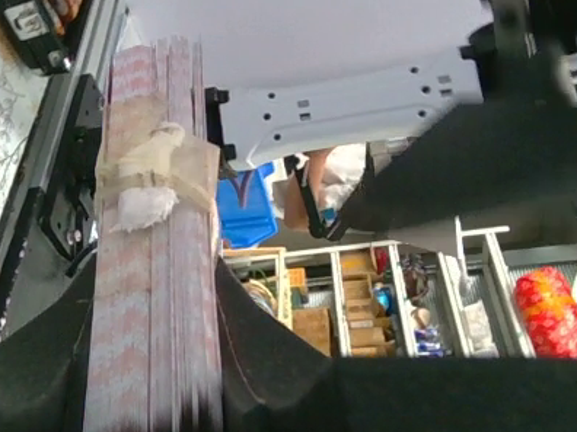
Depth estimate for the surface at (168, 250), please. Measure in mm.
94 mm.

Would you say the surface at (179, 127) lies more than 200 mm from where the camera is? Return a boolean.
False

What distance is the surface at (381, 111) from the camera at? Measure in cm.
49.3 cm.

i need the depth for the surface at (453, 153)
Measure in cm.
17.6 cm.

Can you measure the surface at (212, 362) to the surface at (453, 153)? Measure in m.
0.111 m.

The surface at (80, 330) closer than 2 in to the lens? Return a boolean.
False

